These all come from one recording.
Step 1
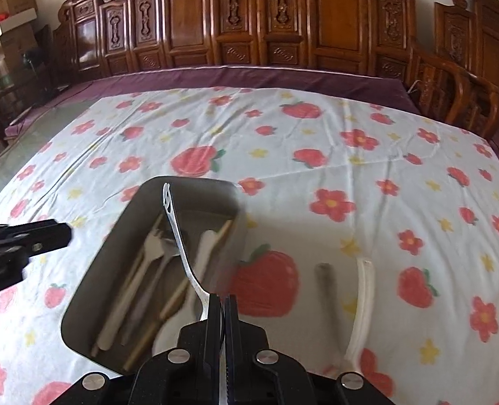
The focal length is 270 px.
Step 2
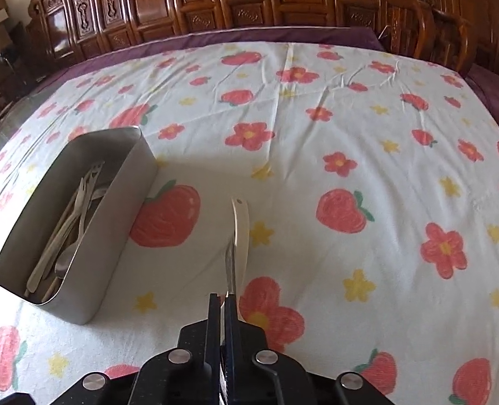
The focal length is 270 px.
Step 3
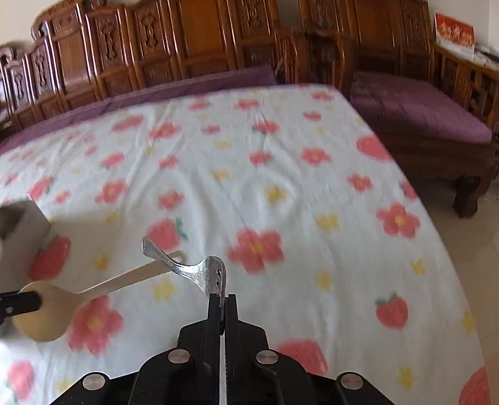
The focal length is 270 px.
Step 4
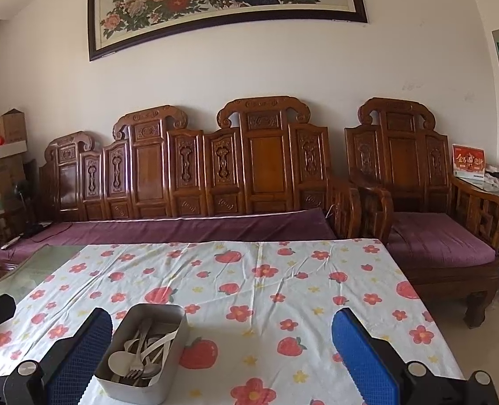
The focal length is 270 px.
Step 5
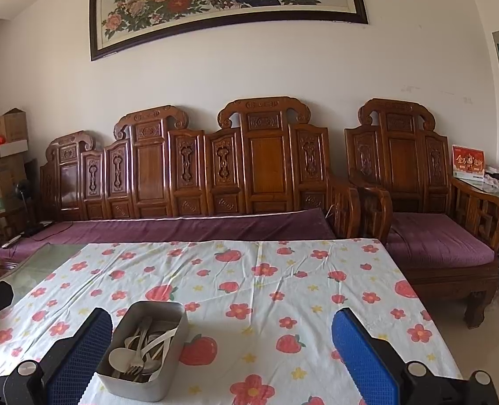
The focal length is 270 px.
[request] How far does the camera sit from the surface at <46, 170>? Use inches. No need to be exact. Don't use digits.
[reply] Sixty-seven inches.
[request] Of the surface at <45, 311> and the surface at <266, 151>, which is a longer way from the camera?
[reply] The surface at <266, 151>.
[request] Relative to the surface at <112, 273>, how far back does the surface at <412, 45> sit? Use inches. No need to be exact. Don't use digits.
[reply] Twenty-two inches.
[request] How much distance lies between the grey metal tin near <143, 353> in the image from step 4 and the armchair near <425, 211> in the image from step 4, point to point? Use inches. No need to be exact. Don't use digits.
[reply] Sixty-two inches.
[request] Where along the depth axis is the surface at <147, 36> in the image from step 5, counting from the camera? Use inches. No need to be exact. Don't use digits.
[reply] Fifty-six inches.
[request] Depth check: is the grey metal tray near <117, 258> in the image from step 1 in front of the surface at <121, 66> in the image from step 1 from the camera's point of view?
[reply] Yes.
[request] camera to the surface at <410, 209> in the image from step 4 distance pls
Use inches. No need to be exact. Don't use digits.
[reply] Fifty-five inches.
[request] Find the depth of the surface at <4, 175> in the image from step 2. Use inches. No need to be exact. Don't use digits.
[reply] Fifteen inches.
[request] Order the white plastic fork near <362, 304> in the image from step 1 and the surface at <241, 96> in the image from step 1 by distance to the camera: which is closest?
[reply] The white plastic fork near <362, 304> in the image from step 1.
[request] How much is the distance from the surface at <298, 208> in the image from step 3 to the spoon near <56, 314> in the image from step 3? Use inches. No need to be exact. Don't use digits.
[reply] Eleven inches.
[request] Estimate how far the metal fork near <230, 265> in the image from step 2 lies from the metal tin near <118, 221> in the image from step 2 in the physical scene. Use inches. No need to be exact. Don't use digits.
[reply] Four inches.
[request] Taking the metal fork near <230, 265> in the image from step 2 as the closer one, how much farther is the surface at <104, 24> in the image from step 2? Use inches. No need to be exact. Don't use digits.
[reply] Thirty-five inches.
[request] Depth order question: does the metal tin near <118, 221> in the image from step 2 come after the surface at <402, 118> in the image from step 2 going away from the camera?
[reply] No.
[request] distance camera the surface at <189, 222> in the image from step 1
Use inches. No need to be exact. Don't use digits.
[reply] Twelve inches.
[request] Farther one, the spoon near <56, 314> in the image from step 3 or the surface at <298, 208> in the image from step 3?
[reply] The surface at <298, 208> in the image from step 3.
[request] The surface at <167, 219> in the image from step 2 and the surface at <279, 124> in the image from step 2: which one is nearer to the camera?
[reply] The surface at <167, 219> in the image from step 2.
